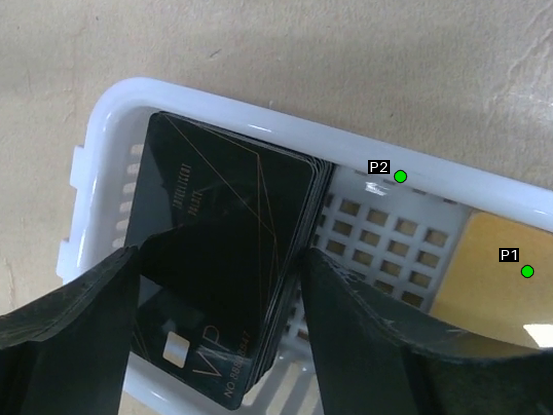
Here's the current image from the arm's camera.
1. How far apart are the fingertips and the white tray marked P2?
6.6 cm from the fingertips.
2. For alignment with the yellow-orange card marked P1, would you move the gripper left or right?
Right, no doubt.
